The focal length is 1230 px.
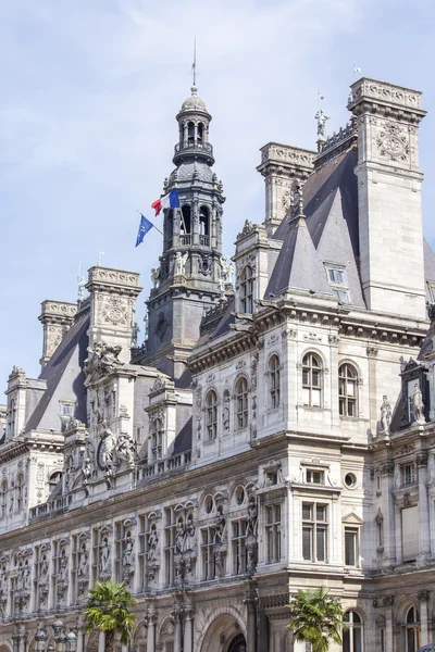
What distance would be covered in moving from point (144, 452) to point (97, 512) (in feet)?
14.2

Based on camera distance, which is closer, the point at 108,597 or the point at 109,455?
the point at 108,597

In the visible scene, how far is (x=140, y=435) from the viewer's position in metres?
69.9

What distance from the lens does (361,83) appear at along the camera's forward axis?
188 feet

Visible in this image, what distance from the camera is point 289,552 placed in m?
48.4

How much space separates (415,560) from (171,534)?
52.9 ft

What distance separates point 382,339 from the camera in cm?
5409

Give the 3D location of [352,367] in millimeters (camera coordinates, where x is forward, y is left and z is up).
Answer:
(53094, -5833, -1804)

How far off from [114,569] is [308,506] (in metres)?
19.6

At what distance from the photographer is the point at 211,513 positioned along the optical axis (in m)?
56.9

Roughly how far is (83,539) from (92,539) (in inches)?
63.7

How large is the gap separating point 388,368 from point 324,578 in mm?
10259

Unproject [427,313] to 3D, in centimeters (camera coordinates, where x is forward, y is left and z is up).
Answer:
(5647, -964, 57)

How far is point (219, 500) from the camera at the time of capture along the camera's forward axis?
185 ft

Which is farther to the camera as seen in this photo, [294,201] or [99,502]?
[99,502]

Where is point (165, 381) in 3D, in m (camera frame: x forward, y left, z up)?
(65.00, 2.72, -2.95)

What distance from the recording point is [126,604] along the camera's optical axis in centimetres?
5744

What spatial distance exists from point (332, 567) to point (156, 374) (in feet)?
83.2

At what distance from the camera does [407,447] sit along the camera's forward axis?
50.1m

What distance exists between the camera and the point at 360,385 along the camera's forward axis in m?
53.0
